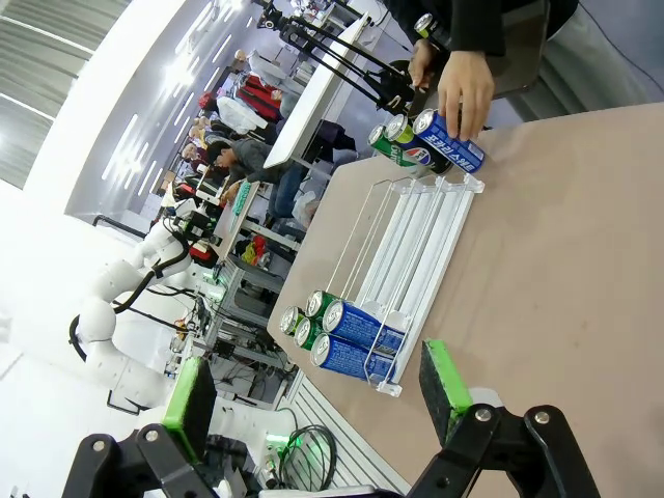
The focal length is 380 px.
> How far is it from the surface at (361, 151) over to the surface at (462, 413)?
354 cm
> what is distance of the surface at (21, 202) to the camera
287 cm
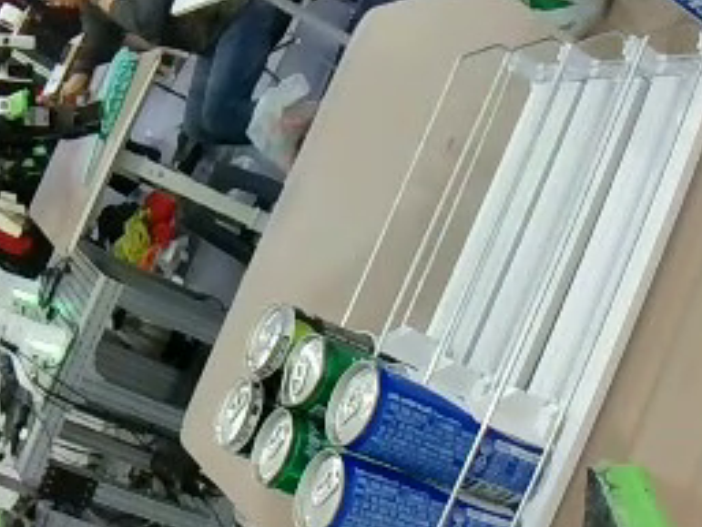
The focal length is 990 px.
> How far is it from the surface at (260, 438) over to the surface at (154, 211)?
357 cm
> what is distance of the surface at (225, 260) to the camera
387 cm
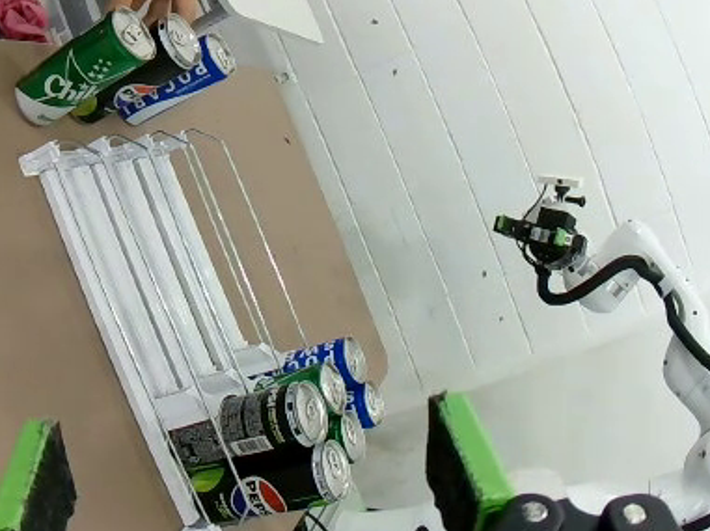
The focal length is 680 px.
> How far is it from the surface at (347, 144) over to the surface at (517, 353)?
87 cm
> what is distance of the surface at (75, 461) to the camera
48 cm
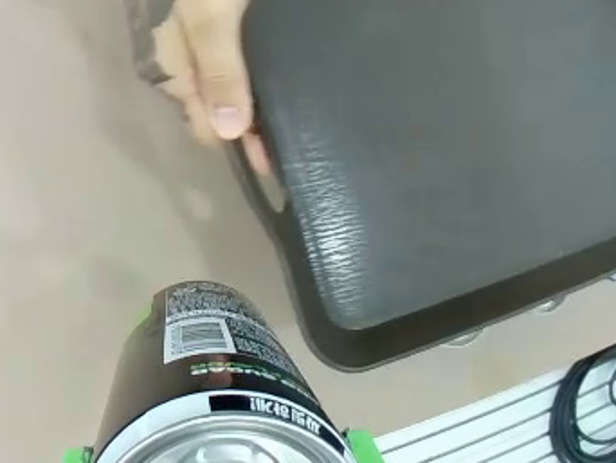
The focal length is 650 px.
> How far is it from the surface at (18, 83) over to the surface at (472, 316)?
42 cm
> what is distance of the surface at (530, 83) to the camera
46 cm
